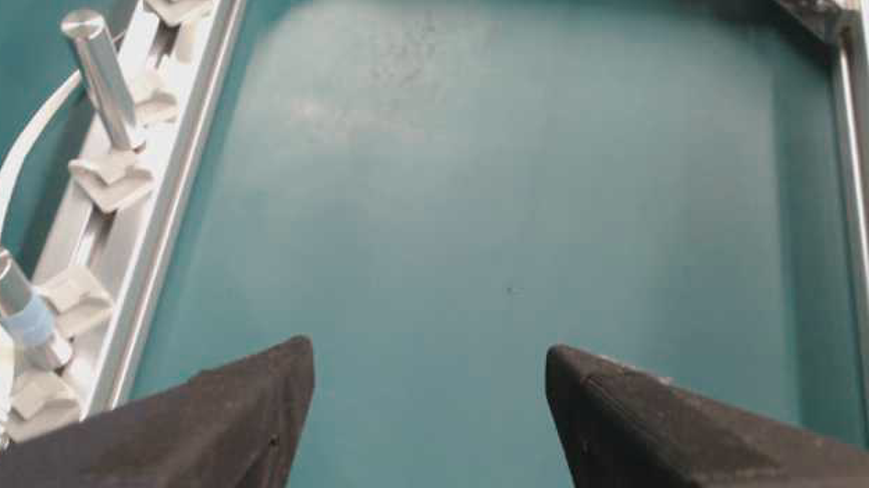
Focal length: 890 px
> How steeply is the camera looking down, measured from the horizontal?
58 deg
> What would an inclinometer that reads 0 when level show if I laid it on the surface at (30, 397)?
9 deg
